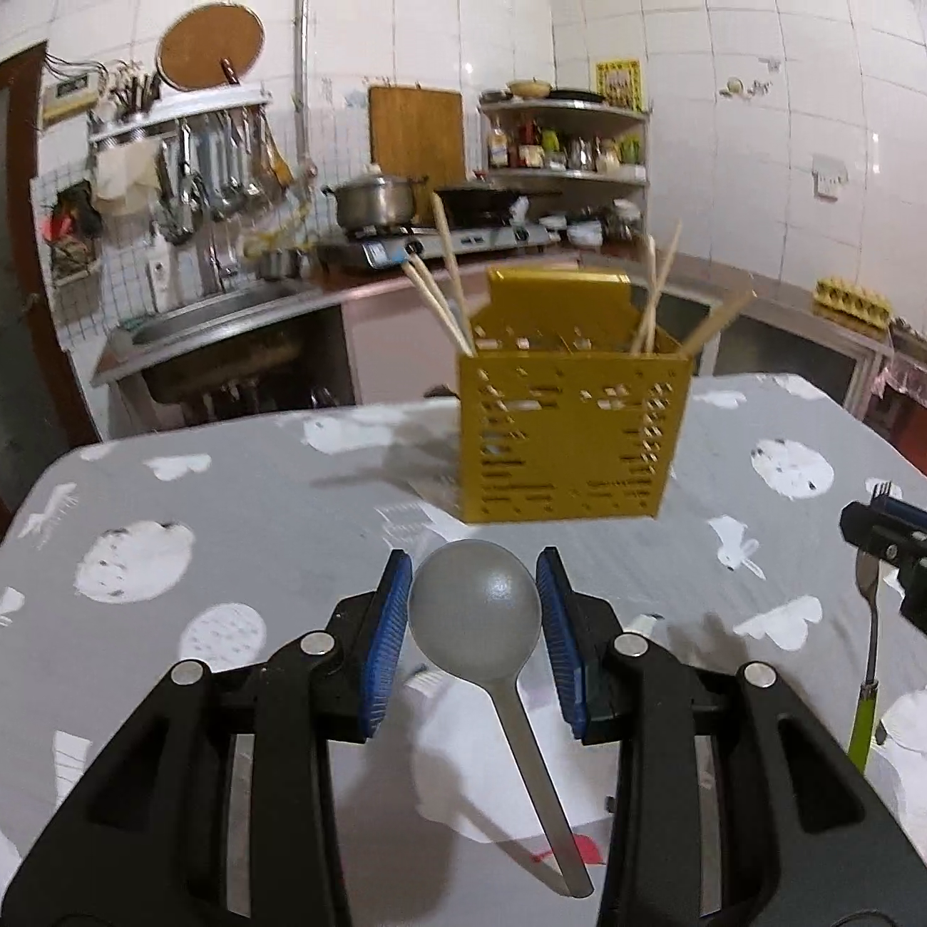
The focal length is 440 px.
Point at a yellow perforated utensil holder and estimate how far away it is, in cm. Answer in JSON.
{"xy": [569, 426], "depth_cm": 27.5}
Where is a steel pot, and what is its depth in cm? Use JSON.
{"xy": [379, 201], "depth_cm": 108.5}
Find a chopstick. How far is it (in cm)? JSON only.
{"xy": [727, 310], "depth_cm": 22.2}
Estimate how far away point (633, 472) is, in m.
0.30
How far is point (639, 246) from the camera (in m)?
1.67
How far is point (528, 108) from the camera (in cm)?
143.5
